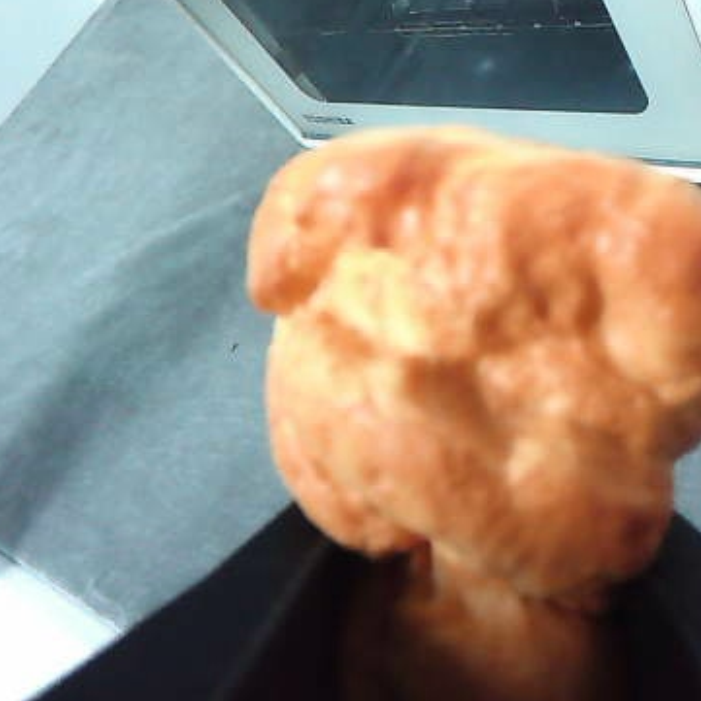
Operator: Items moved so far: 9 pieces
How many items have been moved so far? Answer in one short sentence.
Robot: So far, 9 pieces have been moved.
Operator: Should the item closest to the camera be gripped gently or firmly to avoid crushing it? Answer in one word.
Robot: Gently
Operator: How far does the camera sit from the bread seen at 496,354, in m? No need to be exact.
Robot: 0.08
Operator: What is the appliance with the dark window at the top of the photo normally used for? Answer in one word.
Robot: Heating
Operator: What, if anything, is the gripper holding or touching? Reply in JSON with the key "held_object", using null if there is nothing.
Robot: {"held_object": "bread"}
